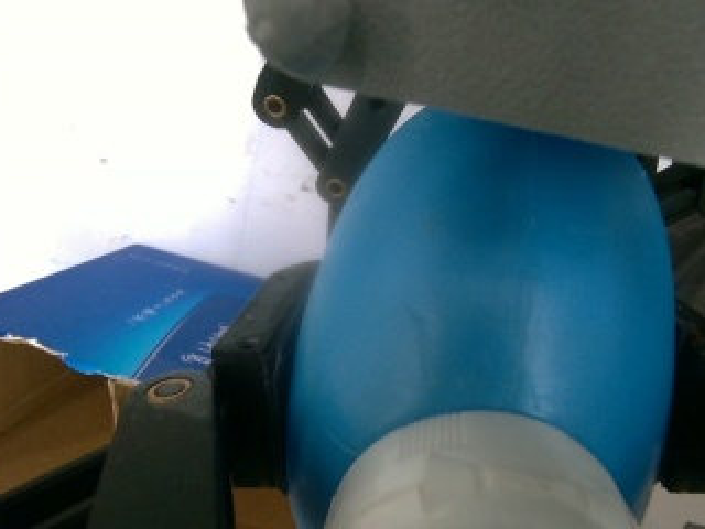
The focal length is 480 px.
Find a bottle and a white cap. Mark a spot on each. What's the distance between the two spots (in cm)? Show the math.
Bottle: pixel (490, 274), depth ≈ 6.9 cm
White cap: pixel (479, 474), depth ≈ 5.3 cm
Gap across the image ≈ 2.2 cm
Depth gap = 6.9 − 5.3 = 1.6 cm
Distance = √(gap across the image² + depth gap²) = √(2.2² + 1.6²) = 2.7 cm
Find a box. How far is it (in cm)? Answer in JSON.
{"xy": [93, 325], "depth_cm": 25.5}
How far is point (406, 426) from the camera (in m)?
0.064
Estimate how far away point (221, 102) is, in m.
0.343
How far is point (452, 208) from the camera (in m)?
0.072
